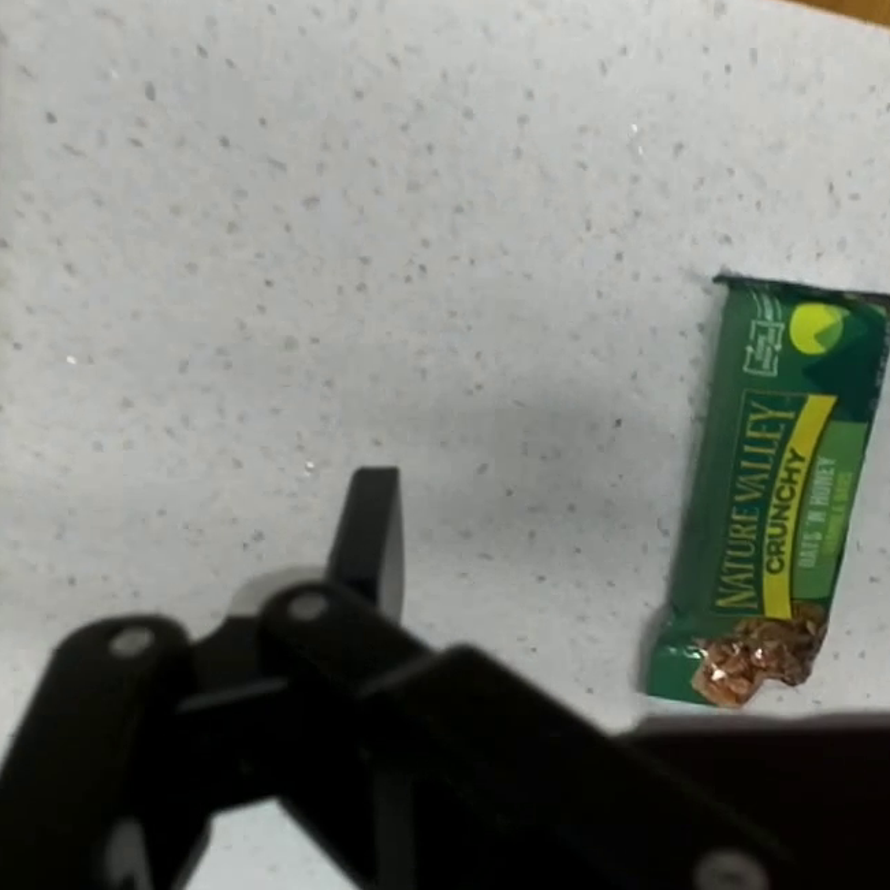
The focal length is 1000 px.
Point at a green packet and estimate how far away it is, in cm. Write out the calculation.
Location: (804, 341)
Endpoints: (694, 481), (850, 509)
Apparent span = √((850 - 694)² + (509 - 481)²) = 158 px
Real span ≈ 4.8 cm
Depth = focal length × real span / apparent span = 1000 × 4.8 / 158 = 30.4 cm
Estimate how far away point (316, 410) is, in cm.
27.7
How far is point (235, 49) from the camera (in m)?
0.246
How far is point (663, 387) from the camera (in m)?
0.290
